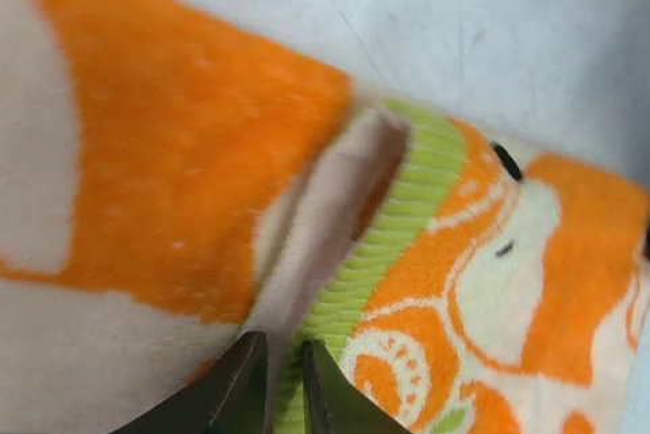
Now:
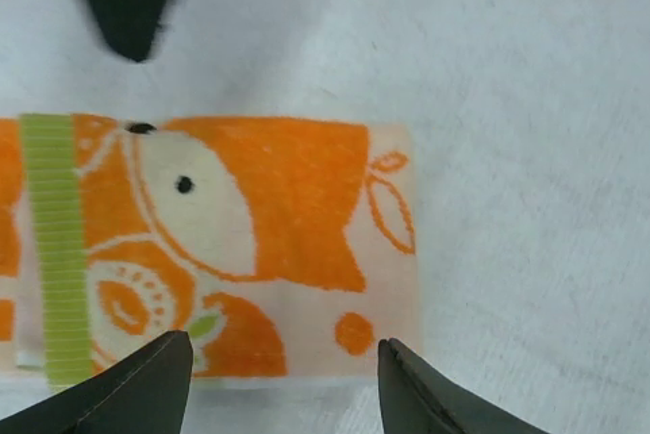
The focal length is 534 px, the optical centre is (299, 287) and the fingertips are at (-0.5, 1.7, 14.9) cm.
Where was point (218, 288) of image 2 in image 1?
[477, 375]
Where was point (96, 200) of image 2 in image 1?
[417, 256]
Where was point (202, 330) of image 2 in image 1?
[449, 425]
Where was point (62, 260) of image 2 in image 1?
[333, 322]
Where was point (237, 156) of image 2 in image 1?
[567, 224]
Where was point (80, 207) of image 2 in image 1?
[394, 262]
